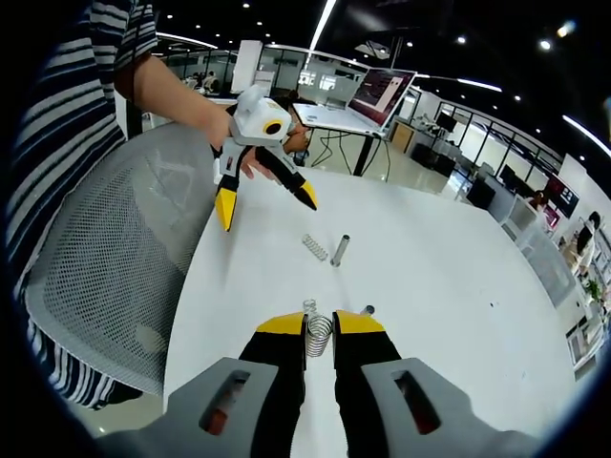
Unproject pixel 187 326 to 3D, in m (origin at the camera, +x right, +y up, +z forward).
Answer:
(-0.146, -0.118, 0.181)

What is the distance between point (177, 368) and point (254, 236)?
0.24 m

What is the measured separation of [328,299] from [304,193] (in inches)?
6.58

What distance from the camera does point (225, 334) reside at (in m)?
0.19

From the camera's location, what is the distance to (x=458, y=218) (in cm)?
60.4

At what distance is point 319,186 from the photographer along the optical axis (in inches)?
20.03

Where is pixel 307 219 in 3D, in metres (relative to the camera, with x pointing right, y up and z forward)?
(-0.009, 0.012, 0.391)

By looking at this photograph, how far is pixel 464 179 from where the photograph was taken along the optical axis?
4.18 meters

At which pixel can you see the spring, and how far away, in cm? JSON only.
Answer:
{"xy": [319, 336], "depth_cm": 11.3}

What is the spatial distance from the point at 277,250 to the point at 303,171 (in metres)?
0.32

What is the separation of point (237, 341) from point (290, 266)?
0.14m

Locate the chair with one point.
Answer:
(115, 248)

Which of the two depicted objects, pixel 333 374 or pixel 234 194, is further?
pixel 234 194

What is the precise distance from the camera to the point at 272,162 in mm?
307

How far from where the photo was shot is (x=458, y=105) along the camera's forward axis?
3.95 metres

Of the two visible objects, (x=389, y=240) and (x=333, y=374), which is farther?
(x=389, y=240)

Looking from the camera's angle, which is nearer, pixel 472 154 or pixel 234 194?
pixel 234 194

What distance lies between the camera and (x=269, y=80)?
4.35 meters

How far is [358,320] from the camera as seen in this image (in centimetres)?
9.6
